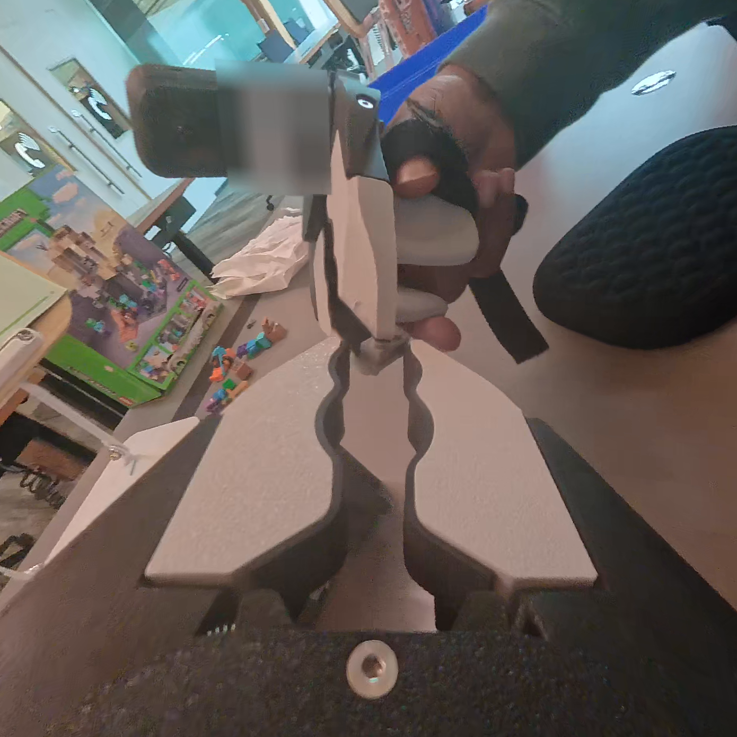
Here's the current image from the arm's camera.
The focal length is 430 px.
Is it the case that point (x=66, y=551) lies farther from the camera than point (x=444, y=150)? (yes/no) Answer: no
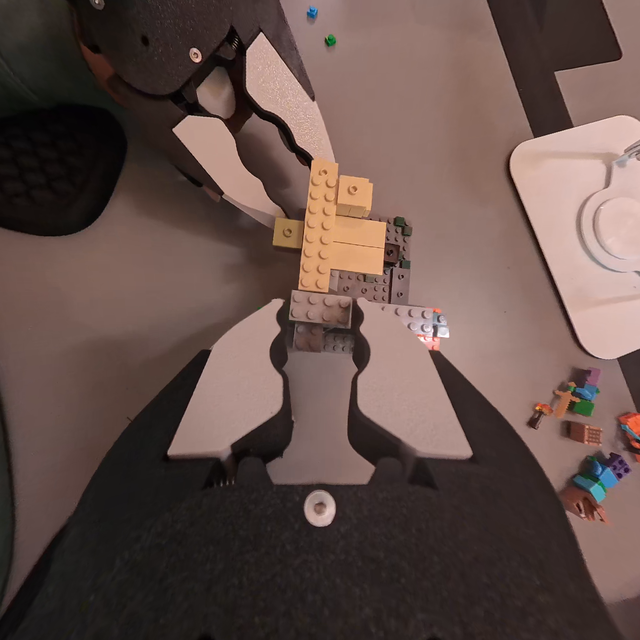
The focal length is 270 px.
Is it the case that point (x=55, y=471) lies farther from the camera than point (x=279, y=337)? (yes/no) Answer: yes
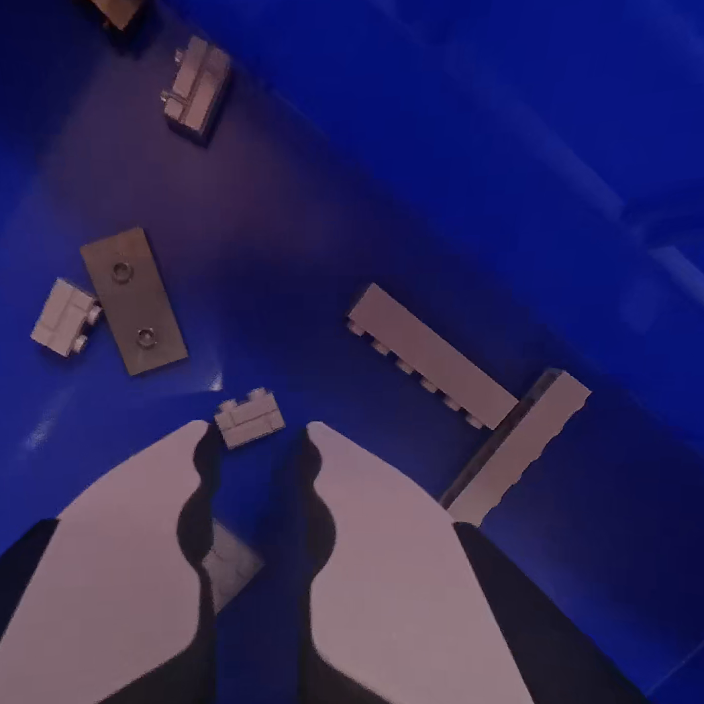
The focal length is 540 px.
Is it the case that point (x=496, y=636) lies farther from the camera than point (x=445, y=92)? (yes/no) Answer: no
